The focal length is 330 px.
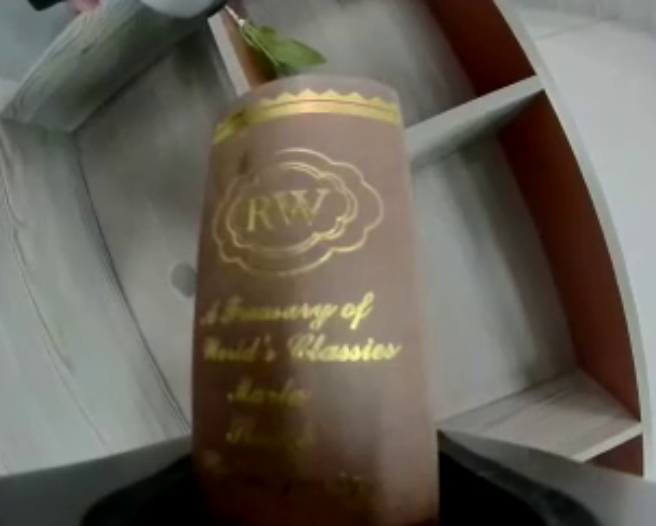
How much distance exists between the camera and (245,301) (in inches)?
2.74

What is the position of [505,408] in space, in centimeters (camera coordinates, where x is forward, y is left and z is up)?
(32.8, -20.6, -16.9)

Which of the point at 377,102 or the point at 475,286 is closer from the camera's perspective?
the point at 377,102

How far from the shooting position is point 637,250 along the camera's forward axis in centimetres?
29.7

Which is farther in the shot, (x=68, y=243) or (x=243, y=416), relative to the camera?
(x=68, y=243)

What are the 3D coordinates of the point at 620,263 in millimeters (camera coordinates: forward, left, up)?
(196, -223, 2)

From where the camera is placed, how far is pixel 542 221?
0.298 m

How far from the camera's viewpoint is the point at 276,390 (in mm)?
63

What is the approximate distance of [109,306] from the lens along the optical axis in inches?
16.25

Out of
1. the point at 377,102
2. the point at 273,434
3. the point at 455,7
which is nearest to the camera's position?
the point at 273,434

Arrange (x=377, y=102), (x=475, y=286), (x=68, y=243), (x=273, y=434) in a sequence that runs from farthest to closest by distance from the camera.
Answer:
(x=68, y=243)
(x=475, y=286)
(x=377, y=102)
(x=273, y=434)

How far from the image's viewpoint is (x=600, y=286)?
22.4 cm

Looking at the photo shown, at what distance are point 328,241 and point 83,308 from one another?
0.444 m

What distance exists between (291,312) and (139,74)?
20.25 inches

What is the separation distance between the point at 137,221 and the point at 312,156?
445mm

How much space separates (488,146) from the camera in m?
0.327

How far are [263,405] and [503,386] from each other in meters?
0.381

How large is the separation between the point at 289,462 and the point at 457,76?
0.396m

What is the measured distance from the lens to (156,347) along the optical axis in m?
0.445

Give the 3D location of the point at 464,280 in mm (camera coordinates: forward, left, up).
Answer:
(347, -153, -19)

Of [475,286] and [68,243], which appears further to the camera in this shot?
[68,243]

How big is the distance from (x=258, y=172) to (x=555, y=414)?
36.5 cm

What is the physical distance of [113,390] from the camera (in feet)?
1.193
